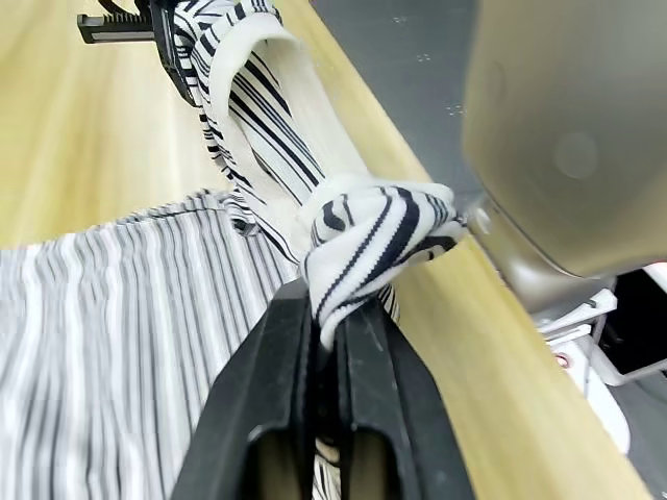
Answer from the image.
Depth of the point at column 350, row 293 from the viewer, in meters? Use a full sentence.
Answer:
The point at column 350, row 293 has a depth from the camera of 0.064 meters.
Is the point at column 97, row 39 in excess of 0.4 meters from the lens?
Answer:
No
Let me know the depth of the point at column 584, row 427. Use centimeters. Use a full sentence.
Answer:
The point at column 584, row 427 appears at a camera distance of 18.3 centimeters.
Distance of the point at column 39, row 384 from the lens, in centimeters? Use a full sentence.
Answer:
The point at column 39, row 384 lies at roughly 21.7 centimeters from the camera.
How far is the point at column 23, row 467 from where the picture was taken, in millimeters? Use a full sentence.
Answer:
The distance between the lens and the point at column 23, row 467 is 189 millimeters.
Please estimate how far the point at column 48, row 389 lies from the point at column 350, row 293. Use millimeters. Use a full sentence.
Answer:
The distance separating the point at column 48, row 389 and the point at column 350, row 293 is roughly 263 millimeters.
